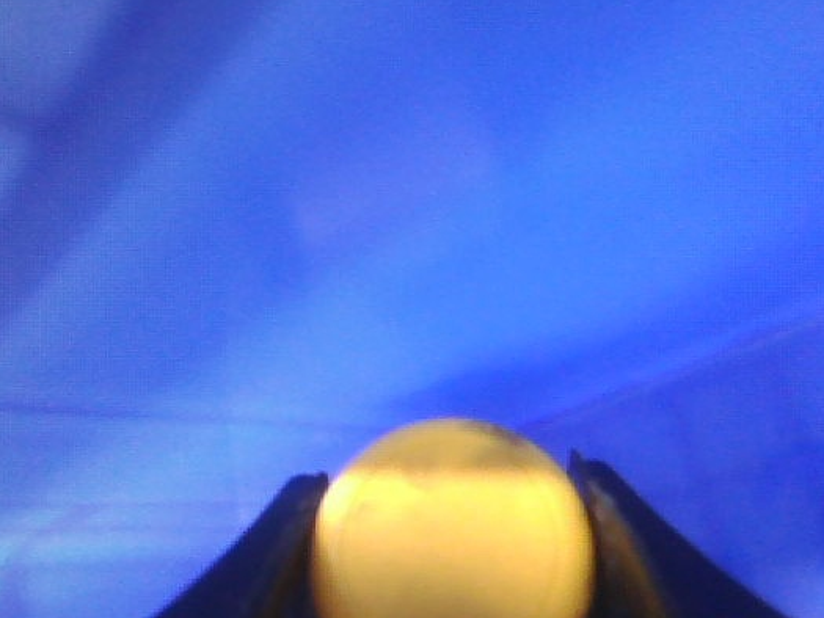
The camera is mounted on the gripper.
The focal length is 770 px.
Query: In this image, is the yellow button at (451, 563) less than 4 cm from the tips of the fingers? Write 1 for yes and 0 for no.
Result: 1
